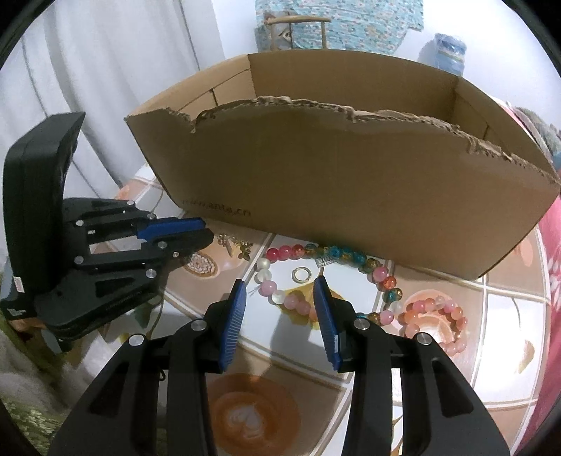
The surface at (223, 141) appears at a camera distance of 10.2 cm.
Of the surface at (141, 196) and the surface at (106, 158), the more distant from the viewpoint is the surface at (106, 158).
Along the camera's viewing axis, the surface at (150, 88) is 85.4 cm out.
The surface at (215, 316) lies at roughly 8.6 cm from the camera.
